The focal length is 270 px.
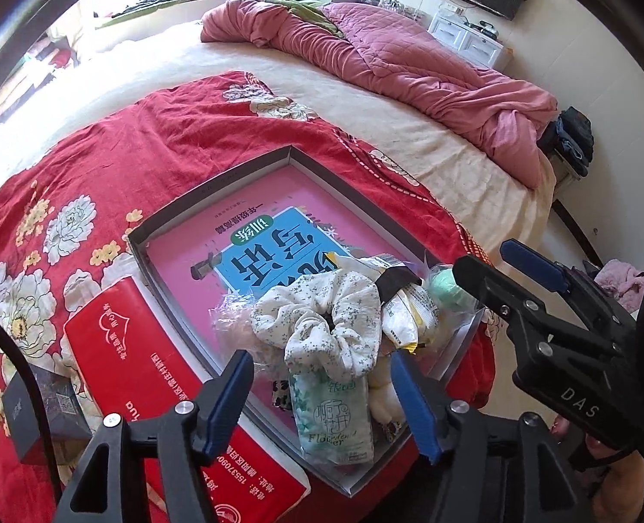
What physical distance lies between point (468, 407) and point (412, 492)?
0.641 ft

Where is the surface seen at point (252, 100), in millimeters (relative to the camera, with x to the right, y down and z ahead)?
(-123, -287, 397)

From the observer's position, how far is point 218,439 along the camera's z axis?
0.065 meters

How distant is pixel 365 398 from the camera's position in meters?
0.155

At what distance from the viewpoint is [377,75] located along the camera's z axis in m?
0.504

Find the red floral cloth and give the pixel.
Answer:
[90, 156]

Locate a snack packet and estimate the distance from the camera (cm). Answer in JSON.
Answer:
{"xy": [407, 316], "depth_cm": 16.8}

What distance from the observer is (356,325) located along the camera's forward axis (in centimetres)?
17.4

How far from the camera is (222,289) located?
0.228 meters

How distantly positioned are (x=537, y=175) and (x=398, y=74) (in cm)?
41.2

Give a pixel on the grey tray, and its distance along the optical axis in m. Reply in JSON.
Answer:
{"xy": [223, 182], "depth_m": 0.272}

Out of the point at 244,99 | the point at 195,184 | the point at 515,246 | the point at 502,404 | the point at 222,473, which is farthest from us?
the point at 502,404

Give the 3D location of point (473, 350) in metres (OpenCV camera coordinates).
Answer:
(0.163, 0.092, 0.240)

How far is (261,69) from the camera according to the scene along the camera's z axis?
532 mm

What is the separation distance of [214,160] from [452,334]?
0.346m

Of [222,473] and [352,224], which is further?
[352,224]

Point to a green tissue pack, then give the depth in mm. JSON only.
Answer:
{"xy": [334, 415], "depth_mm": 148}

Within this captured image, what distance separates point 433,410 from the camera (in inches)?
2.76

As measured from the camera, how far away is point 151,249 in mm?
226

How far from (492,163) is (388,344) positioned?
537mm

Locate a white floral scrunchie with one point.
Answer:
[323,318]

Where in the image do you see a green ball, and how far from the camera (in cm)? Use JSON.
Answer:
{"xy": [446, 286], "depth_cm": 19.5}
